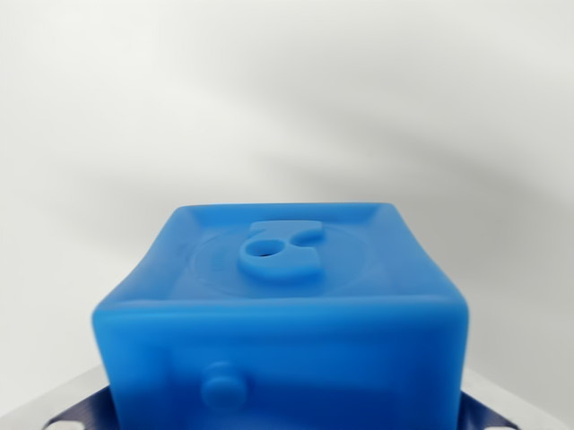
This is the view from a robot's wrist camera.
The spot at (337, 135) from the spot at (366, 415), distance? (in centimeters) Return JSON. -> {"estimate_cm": 14.1}
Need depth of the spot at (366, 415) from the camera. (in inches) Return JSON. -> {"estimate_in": 3.1}
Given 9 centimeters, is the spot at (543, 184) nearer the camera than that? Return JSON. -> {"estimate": false}
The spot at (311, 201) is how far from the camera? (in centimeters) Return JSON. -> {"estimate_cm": 21.0}
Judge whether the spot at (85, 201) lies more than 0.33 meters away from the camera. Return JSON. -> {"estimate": false}
